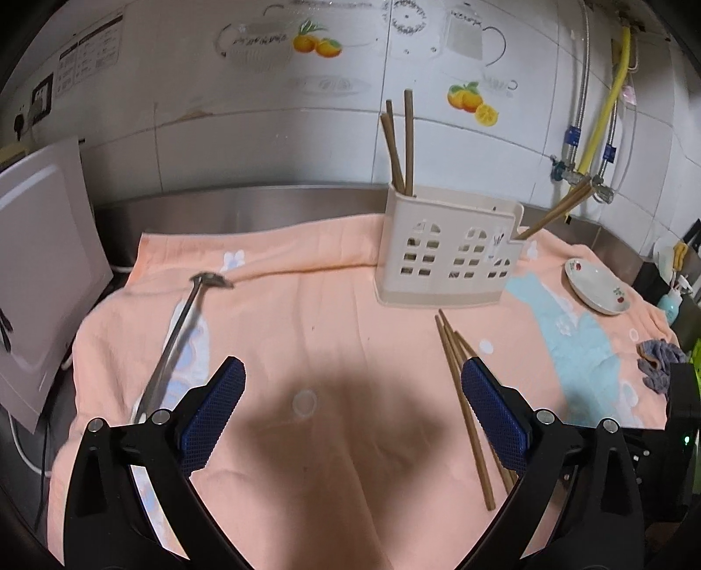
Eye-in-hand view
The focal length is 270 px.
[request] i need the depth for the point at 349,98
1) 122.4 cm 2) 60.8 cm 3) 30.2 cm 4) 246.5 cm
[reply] 3
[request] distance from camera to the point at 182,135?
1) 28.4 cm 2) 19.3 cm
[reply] 1
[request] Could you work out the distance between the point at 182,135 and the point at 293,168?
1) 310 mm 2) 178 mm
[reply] 2
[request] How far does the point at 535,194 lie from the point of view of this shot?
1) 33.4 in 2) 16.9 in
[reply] 2
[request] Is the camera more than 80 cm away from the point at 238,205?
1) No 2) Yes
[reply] 1
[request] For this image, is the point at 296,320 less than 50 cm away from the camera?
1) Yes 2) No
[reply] 1
